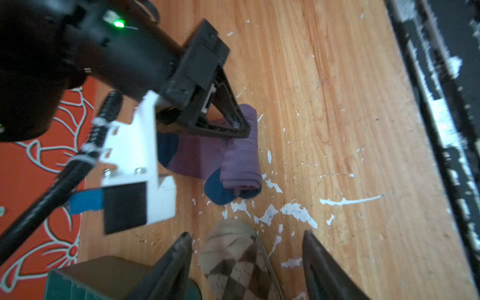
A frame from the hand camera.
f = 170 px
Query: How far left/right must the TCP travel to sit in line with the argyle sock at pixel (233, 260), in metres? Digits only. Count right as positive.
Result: -0.010
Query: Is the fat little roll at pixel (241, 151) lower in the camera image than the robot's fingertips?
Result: no
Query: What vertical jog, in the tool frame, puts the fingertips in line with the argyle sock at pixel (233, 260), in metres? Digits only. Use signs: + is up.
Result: -0.113
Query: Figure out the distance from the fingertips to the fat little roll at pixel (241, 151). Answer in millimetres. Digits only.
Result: 105
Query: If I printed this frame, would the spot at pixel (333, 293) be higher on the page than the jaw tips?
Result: no
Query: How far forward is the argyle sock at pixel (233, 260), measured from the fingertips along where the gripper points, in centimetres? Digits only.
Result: 5.8
